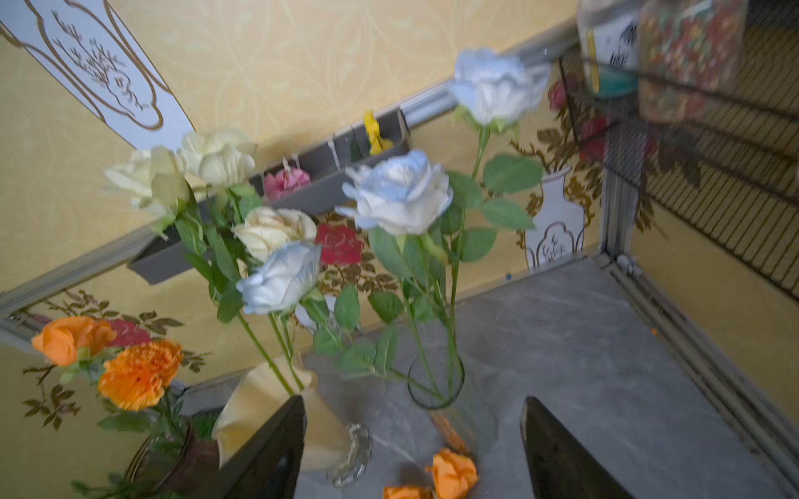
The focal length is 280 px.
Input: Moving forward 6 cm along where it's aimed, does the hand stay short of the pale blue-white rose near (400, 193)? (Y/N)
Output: Y
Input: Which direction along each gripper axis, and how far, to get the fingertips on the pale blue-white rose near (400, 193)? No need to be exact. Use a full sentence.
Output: Using the gripper's own axes, the move from the fingertips to the pale blue-white rose near (400, 193) is 1 cm left, 3 cm up and 13 cm forward.
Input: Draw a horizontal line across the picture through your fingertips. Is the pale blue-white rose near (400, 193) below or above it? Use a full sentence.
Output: The pale blue-white rose near (400, 193) appears above the fingertips in the picture.
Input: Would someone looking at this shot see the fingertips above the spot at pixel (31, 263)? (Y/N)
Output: N.
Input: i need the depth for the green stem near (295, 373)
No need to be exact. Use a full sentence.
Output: The green stem near (295, 373) appears at a camera distance of 39 cm.
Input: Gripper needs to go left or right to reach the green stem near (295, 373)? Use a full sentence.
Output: The side of the gripper that the green stem near (295, 373) is on is the left.
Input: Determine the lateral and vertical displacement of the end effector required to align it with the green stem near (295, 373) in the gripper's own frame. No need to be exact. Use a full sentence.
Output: To center the green stem near (295, 373) on the tool axis, the gripper moves 16 cm left and 23 cm down.
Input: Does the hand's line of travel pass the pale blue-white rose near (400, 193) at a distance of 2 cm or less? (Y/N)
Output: N
